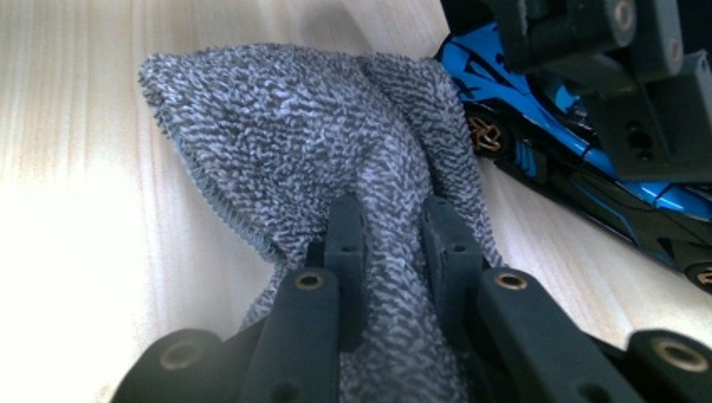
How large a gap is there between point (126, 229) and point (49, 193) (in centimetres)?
3.4

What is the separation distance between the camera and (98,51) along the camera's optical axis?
15.7cm

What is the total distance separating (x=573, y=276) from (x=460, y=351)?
0.070 meters

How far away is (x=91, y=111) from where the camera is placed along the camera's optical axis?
145 mm

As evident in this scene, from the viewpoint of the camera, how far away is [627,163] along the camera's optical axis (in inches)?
3.86

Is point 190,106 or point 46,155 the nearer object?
point 190,106

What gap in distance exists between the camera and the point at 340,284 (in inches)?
2.84

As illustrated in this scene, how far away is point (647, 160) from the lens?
0.093 metres

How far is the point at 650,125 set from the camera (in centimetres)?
8.6

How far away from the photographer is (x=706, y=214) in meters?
0.105

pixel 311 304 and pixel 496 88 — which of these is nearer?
pixel 311 304

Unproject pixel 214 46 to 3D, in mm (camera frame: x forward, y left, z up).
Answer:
(159, 62, 68)

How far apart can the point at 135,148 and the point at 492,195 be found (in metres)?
0.136

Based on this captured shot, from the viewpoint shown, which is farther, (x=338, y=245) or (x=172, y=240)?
(x=172, y=240)

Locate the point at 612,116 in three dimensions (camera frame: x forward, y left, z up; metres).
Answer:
(0.090, -0.064, 0.021)

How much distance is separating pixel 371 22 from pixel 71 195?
0.459 ft

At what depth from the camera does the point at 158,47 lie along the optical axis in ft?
0.519
